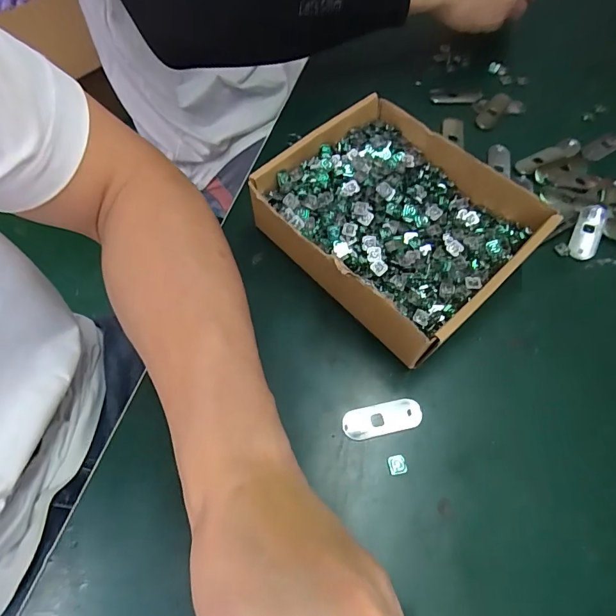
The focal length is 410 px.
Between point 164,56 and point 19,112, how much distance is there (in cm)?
19.3

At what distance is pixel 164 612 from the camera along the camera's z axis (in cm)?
21.0

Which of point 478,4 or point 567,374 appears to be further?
point 478,4

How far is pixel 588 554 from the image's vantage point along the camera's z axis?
223 millimetres

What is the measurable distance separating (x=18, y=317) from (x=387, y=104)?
1.051 ft

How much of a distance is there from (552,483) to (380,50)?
0.386 metres

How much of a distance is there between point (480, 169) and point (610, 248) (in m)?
0.122

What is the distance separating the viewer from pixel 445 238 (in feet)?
0.952

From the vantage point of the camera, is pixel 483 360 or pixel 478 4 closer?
pixel 483 360

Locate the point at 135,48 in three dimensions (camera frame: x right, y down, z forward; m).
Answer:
(-0.210, -0.316, 0.494)

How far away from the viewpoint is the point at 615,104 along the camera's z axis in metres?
0.391

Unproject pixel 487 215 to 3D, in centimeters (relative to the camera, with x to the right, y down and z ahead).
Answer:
(13.3, -6.8, 30.0)

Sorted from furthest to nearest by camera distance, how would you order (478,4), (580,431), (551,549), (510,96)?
1. (510,96)
2. (478,4)
3. (580,431)
4. (551,549)

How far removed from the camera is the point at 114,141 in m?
0.259

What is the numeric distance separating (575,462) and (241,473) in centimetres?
20.9

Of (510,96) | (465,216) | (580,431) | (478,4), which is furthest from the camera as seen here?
(510,96)

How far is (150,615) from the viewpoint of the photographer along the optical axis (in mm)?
211

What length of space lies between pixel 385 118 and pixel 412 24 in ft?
0.384

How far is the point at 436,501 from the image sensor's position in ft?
0.765

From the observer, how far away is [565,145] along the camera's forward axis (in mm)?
362

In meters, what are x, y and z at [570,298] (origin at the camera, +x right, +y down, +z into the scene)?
(0.194, -0.007, 0.299)

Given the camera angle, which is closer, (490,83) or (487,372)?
(487,372)

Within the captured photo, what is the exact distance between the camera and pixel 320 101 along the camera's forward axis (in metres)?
0.448
